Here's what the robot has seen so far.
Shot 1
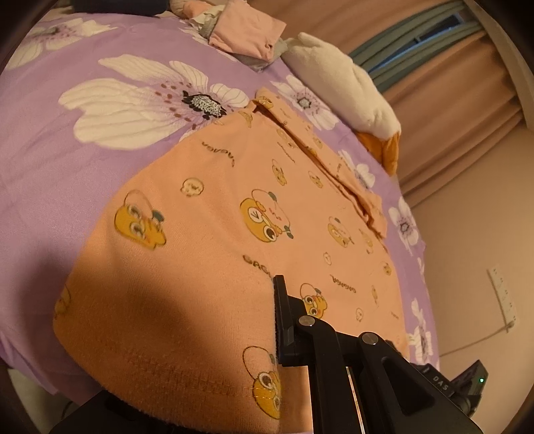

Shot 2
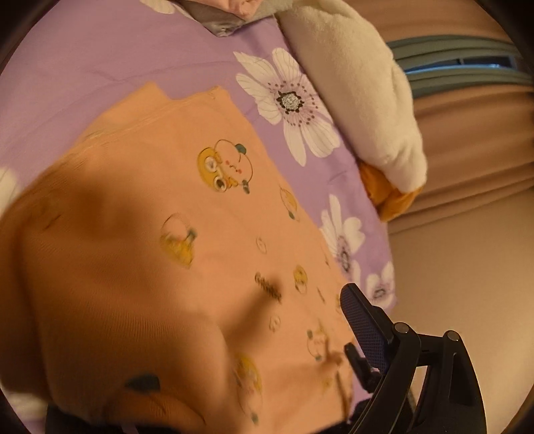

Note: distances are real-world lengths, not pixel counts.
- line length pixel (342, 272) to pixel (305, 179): 167 millimeters.
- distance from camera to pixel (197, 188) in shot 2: 113 millimeters.
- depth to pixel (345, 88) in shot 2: 292 millimeters.
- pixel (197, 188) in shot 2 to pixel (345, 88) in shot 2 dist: 345 millimeters.
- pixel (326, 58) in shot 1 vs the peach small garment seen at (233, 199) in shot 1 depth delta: 357 millimeters.
